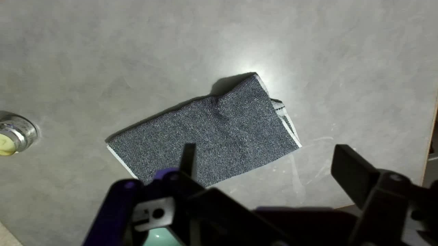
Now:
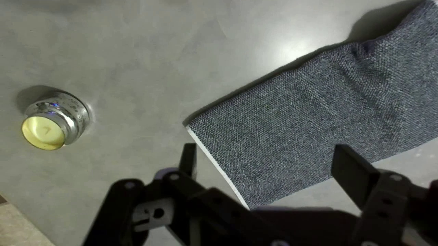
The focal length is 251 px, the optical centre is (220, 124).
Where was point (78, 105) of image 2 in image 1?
[28, 125]
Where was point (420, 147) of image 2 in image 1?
[273, 165]
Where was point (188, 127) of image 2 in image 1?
[107, 144]
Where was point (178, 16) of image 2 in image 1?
[97, 74]
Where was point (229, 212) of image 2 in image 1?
on the gripper
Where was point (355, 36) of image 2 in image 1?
[215, 92]
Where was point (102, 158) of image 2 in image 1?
[46, 162]
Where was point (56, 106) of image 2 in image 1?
[11, 126]
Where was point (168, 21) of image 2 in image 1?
[91, 77]
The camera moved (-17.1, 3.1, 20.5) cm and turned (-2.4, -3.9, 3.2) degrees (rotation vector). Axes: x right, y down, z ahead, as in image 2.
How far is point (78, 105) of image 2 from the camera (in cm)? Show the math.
Same point in image 1: (28, 125)
Lens distortion: small
With the camera's turn undone = (28, 125) rotated by (2.4, 3.9, -3.2) degrees = (54, 124)
Disparity in x = 54 - 78 = -24 px
Pixels from centre = 54 - 220 = -166 px
Depth = (focal length * move right - pixels from centre * move ahead) / disparity = (251 * (-17.1) - (-166) * 20.5) / (-24) = (-4292.1 - (-3403)) / (-24) = -889.1 / (-24) = 37.0 cm
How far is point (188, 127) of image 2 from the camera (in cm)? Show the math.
Same point in image 1: (107, 144)
Lens distortion: small
With the camera's turn undone = (107, 144) rotated by (2.4, 3.9, -3.2) degrees = (128, 139)
Disparity in x = 128 - 188 = -60 px
Pixels from centre = 128 - 220 = -92 px
Depth = (focal length * move right - pixels from centre * move ahead) / disparity = (251 * (-17.1) - (-92) * 20.5) / (-60) = (-4292.1 - (-1886)) / (-60) = -2406.1 / (-60) = 40.1 cm
